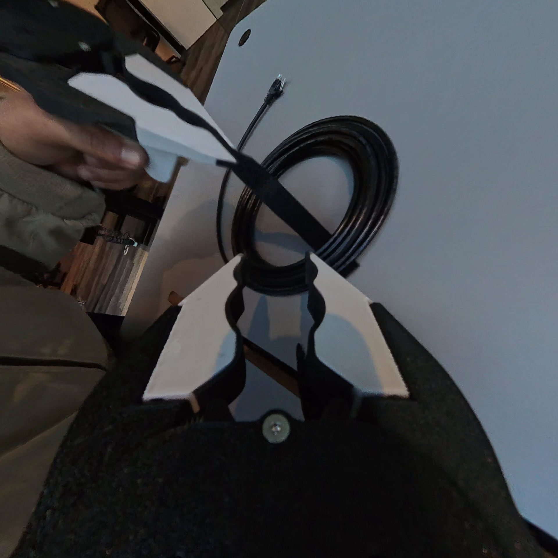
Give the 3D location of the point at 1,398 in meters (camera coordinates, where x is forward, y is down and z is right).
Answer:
(0.236, 0.120, -0.280)

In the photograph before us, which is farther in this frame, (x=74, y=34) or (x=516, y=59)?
(x=516, y=59)

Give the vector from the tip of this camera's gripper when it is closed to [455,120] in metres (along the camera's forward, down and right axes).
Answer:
(0.033, -0.110, 0.140)

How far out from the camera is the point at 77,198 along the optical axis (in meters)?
0.232

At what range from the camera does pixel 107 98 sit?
14.3 centimetres

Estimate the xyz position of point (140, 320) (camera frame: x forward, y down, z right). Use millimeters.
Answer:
(444, 78, -262)

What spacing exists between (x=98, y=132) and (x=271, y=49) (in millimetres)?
375

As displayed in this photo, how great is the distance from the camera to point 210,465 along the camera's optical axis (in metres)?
0.046

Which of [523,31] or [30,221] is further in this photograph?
[30,221]

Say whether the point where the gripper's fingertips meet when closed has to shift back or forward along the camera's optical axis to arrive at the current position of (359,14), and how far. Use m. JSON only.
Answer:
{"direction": "forward", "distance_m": 0.128}

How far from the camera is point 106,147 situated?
0.550 feet

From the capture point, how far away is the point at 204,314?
0.088 metres

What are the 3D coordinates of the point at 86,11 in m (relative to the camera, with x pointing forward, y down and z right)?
(0.162, -0.185, -0.133)

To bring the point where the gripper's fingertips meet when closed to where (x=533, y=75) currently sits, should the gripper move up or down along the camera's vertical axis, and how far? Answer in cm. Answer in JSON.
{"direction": "up", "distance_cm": 12.4}

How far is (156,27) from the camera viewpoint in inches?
129.75

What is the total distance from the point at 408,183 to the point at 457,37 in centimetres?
13.3

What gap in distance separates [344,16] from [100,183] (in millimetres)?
356

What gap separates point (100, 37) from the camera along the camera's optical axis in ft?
0.515

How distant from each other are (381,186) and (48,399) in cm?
41.5

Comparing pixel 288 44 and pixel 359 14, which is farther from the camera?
pixel 288 44

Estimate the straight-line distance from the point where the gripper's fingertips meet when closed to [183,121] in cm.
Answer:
12.1

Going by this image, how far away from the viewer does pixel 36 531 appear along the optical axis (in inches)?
1.63

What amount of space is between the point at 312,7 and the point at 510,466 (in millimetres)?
549

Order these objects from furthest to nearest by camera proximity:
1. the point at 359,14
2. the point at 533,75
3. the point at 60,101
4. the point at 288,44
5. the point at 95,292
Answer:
the point at 95,292
the point at 288,44
the point at 359,14
the point at 533,75
the point at 60,101

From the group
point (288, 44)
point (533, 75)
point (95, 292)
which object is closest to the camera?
point (533, 75)

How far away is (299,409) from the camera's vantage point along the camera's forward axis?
0.208m

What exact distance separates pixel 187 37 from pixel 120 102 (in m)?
4.745
